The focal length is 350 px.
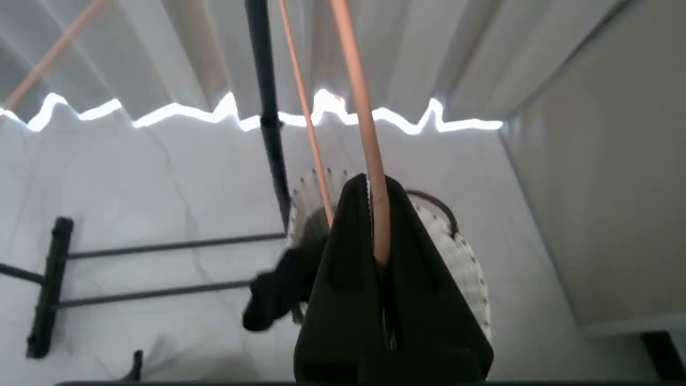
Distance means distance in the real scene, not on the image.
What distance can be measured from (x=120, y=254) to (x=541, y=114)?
4.953ft

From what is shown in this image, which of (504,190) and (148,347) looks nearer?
(148,347)

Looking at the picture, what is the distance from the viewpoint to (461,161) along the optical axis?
1.354 metres

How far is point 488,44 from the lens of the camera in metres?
1.004

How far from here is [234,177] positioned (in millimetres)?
1227

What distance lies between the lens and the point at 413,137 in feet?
4.475

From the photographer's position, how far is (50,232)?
1.081m

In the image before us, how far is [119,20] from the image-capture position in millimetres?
964

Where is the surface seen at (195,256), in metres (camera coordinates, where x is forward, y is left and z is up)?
(1.104, 0.466, -0.208)

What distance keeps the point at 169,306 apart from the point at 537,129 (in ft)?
4.555

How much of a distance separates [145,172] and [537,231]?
1.429 m

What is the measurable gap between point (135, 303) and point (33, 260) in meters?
0.351

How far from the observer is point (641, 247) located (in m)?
0.934

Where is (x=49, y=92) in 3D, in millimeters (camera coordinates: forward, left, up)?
(1231, 1053, 358)

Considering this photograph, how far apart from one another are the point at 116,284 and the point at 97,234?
0.185 meters

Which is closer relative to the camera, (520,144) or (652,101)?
(652,101)

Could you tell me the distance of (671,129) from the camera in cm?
85.6

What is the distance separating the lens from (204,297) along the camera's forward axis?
1056 mm

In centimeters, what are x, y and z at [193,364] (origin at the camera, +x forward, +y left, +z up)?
(97.9, 42.3, -49.3)

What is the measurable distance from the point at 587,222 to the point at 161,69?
58.17 inches

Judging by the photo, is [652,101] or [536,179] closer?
[652,101]
